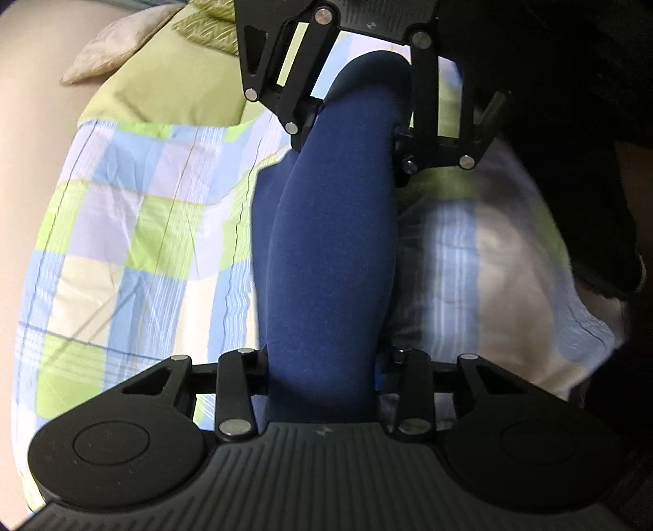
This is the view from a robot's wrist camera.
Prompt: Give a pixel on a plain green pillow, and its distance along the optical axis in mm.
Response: x=163, y=81, 627 millimetres

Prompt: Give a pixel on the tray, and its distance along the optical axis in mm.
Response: I can't tell, because I don't see any tray.

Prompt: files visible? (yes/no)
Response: no

